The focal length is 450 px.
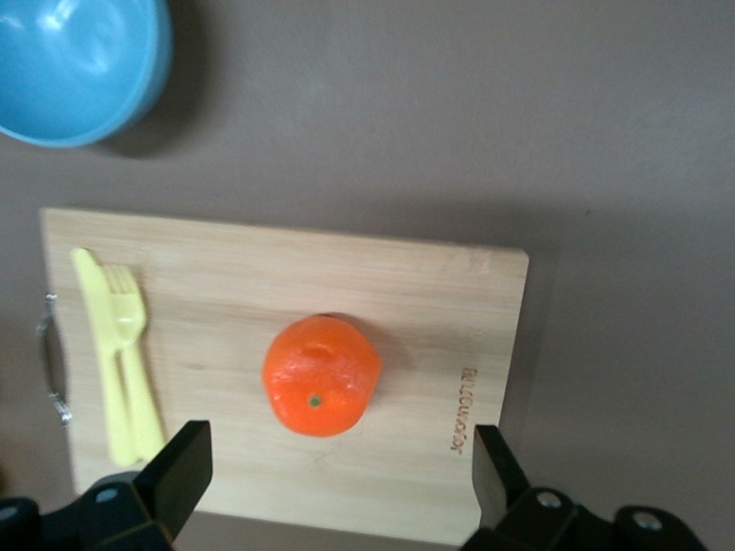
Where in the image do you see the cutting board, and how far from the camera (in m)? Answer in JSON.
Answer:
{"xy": [241, 310], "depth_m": 0.313}

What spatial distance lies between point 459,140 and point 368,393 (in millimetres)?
170

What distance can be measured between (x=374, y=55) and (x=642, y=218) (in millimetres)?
202

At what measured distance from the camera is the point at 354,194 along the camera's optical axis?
0.298 metres

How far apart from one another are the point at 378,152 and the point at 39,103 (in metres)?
0.208

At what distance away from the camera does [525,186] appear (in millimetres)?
289

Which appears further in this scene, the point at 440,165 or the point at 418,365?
the point at 418,365

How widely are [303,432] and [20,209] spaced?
0.258 m

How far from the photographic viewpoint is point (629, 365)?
31.6 centimetres

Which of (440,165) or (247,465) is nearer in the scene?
(440,165)

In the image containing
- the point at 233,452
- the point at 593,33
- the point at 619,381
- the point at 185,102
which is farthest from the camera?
the point at 233,452

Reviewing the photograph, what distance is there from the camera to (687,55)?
0.865 ft

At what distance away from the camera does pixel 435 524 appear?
349mm

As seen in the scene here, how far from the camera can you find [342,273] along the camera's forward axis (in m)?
0.301

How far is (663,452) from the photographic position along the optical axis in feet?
1.091

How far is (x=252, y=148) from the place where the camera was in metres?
0.295

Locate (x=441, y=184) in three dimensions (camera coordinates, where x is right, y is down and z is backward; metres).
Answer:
(0.046, -0.063, -0.292)

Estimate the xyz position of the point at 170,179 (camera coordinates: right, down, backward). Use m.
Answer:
(-0.138, -0.069, -0.304)
